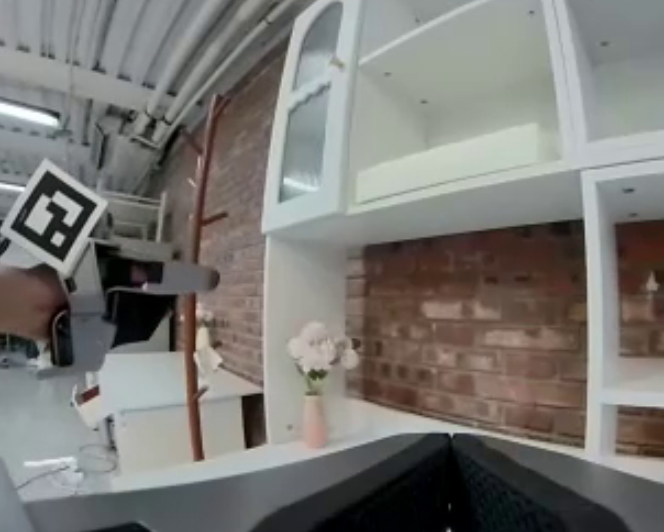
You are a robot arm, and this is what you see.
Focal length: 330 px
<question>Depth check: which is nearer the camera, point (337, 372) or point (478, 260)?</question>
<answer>point (478, 260)</answer>
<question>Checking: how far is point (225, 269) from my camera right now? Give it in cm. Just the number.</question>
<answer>191.0</answer>
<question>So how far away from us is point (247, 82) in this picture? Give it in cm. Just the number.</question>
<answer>210.3</answer>
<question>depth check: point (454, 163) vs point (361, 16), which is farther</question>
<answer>point (361, 16)</answer>
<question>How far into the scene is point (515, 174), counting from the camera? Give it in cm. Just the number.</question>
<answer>35.7</answer>
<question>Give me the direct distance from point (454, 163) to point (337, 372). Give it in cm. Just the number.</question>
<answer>68.9</answer>
